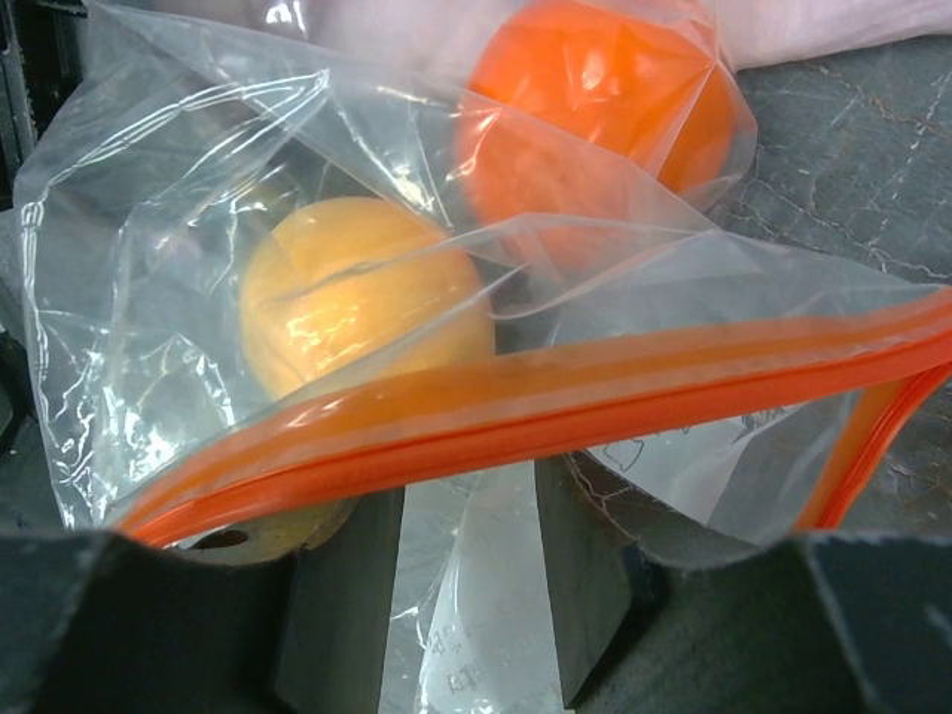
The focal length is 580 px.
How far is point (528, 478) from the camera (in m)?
0.215
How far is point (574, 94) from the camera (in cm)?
16.3
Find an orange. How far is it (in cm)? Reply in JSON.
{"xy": [619, 81], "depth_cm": 15.9}
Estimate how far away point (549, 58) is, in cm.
16.5
